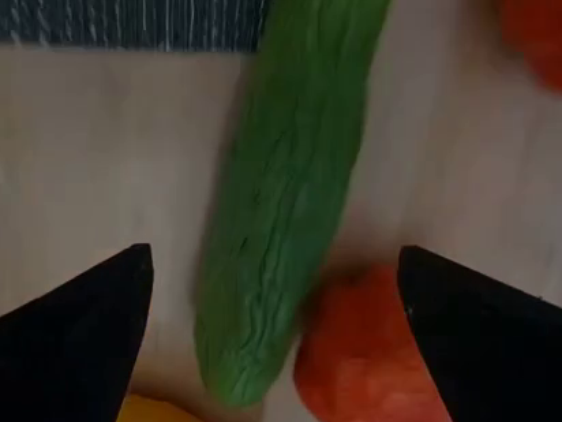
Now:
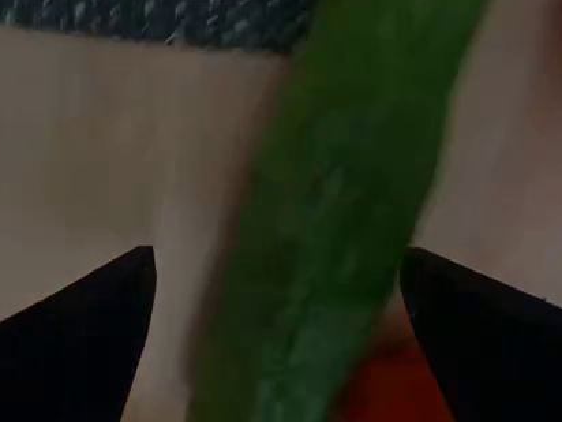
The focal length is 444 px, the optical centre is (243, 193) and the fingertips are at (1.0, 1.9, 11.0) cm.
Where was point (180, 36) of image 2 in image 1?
[169, 43]
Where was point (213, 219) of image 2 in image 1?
[206, 178]
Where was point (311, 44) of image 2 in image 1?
[267, 43]
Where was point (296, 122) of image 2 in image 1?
[260, 102]
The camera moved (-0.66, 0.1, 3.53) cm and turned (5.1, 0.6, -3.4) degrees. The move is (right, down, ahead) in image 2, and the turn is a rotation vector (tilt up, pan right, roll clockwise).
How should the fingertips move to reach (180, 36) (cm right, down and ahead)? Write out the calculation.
Match in image 1: (169, 43)
Lens distortion: small
Without the rotation = (169, 43) rotated by (-5.1, -0.6, 3.4) degrees = (174, 82)
Parallax in y = 82 - 36 = 46 px
Pixels from centre = 82 - 193 = -111 px
Depth = (focal length * move down - pixels from centre * move ahead) / parallax = (444 * 0.1 - (-111) * 3.53) / 46 = (44.4 - (-391.83)) / 46 = 436.23 / 46 = 9.5 cm
Right of the camera = (x - centre x) * depth / focal length = (180 - 243) * 9.5 / 444 = -1.3 cm
Down from the camera = (y - centre y) * depth / focal length = (36 - 193) * 9.5 / 444 = -3.4 cm
From the fingertips = (right, down, depth) - fingertips = (-1.3, -3.4, 9.5) - (1.0, 1.9, 11.0) = (-2.3, -5.3, -1.5) cm
Between the fingers? no
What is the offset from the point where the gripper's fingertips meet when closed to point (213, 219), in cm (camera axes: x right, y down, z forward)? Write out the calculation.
Match in image 1: (206, 178)
Lens distortion: small
Without the rotation = (206, 178) rotated by (-5.1, -0.6, 3.4) degrees = (201, 215)
Parallax in x = 201 - 213 = -12 px
Pixels from centre = 201 - 243 = -42 px
Depth = (focal length * move right - pixels from centre * move ahead) / parallax = (444 * (-0.66) - (-42) * 3.53) / (-12) = (-293.04 - (-148.26)) / (-12) = -144.78 / (-12) = 12.1 cm
Right of the camera = (x - centre x) * depth / focal length = (213 - 243) * 12.1 / 444 = -0.8 cm
Down from the camera = (y - centre y) * depth / focal length = (219 - 193) * 12.1 / 444 = 0.7 cm
From the fingertips = (right, down, depth) - fingertips = (-0.8, 0.7, 12.1) - (1.0, 1.9, 11.0) = (-1.8, -1.2, 1.1) cm
Between the fingers? maybe
